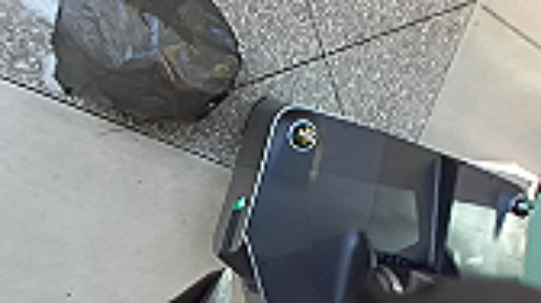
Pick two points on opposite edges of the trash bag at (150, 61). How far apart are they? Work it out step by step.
Actual size: about 31.9 cm
Endpoints: (59, 61), (239, 61)
Size in the image = 239 - 59 = 180 px
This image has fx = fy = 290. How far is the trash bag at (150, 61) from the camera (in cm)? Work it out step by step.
Distance from the camera = focal length * actual size / size in the image = 290 * 31.9 / 180 = 51.4 cm
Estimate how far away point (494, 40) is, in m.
0.99
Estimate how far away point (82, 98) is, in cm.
67.1
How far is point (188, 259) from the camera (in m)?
0.76
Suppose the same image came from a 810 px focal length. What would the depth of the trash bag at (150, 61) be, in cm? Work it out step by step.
Distance from the camera = focal length * actual size / size in the image = 810 * 31.9 / 180 = 143.6 cm
